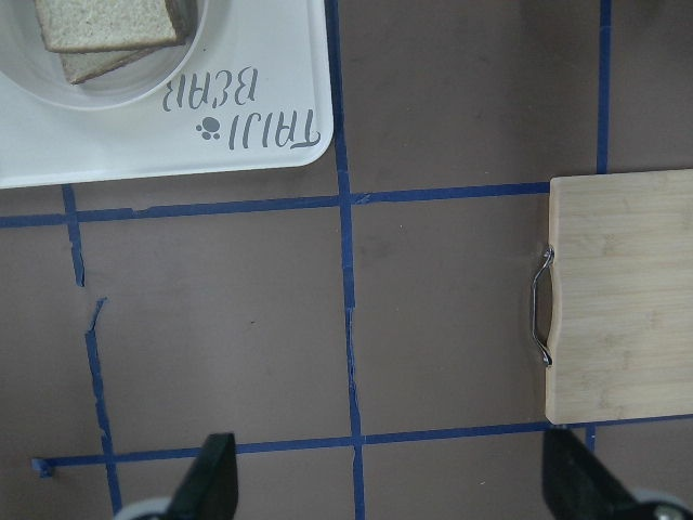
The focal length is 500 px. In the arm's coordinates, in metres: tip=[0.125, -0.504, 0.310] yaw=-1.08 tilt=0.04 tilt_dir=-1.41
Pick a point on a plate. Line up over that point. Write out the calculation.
Plate: at (35, 67)
Where the gripper would land: (349, 280)
Offset right in the image ≈ -0.263 m
Offset up in the image ≈ 0.194 m
Image right, in the arm's axes = (cos(yaw), sin(yaw)) = (cos(-1.08), sin(-1.08)) = (0.471, -0.882)
Image up, in the arm's axes = (-sin(yaw), cos(yaw)) = (0.882, 0.471)
Move = offset right × image right + offset up × image up = -0.263 × (0.471, -0.882) + 0.194 × (0.882, 0.471) = (0.047, 0.323) m
Target = tip + move = (0.125, -0.504) + (0.047, 0.323) = (0.172, -0.181) m
Distance to move = √(0.047² + 0.323²) = 0.326 m
Lined up before moving (within 0.02 m)? 0.326 ≥ 0.02, so no
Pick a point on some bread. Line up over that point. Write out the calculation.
Bread: at (76, 26)
Where the gripper would land: (349, 280)
Offset right in the image ≈ -0.208 m
Offset up in the image ≈ 0.215 m
Image right, in the arm's axes = (cos(yaw), sin(yaw)) = (cos(-1.08), sin(-1.08)) = (0.471, -0.882)
Image up, in the arm's axes = (-sin(yaw), cos(yaw)) = (0.882, 0.471)
Move = offset right × image right + offset up × image up = -0.208 × (0.471, -0.882) + 0.215 × (0.882, 0.471) = (0.092, 0.285) m
Target = tip + move = (0.125, -0.504) + (0.092, 0.285) = (0.217, -0.219) m
Distance to move = √(0.092² + 0.285²) = 0.299 m
Lined up before moving (within 0.02 m)? 0.299 ≥ 0.02, so no
